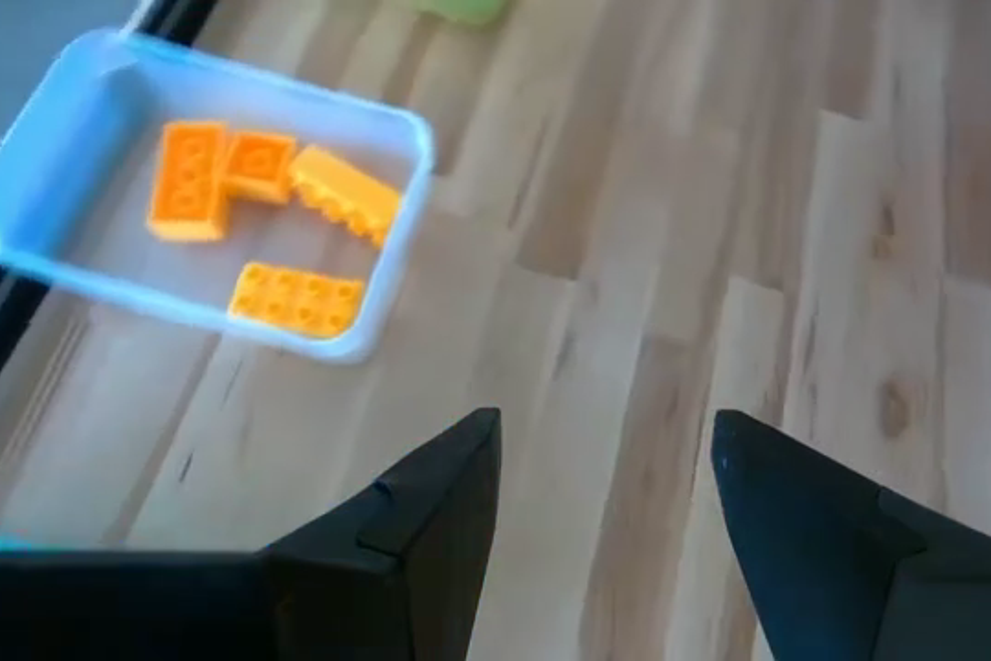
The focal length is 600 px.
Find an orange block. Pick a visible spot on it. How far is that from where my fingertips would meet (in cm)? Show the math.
Where the fingertips would meet: pixel (618, 440), depth ≈ 11.0 cm
Orange block: pixel (189, 208), depth ≈ 31.2 cm
Forward = object depth − fingertip depth = 31.2 − 11.0 = 20.2 cm
Right of the fingertips ≈ -20.8 cm
Down from the fingertips ≈ -8.7 cm
Distance = √(forward² + right² + down²) = √(20.2² + (-20.8)² + (-8.7)²) = 30.3 cm
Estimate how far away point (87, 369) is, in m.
0.30
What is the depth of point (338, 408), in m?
0.31
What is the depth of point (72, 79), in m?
0.29
